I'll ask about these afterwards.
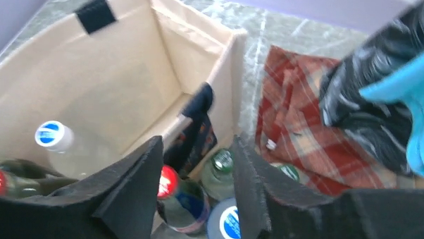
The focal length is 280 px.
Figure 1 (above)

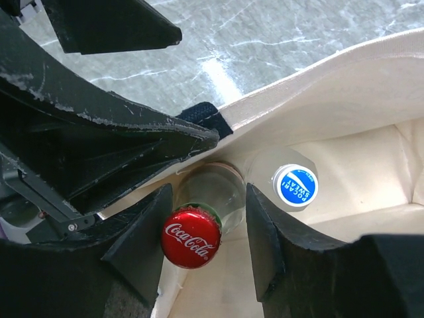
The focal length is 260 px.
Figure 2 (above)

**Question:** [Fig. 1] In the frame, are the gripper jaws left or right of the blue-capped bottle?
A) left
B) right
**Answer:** B

